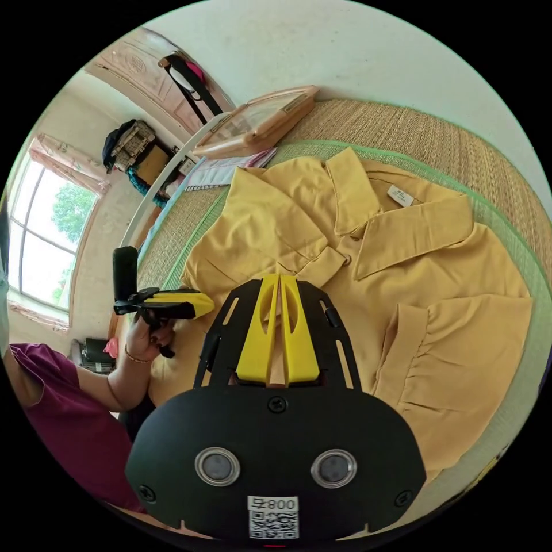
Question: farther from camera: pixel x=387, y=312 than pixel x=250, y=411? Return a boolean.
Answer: True

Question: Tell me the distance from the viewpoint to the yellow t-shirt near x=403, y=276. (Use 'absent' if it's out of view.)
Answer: 17 centimetres

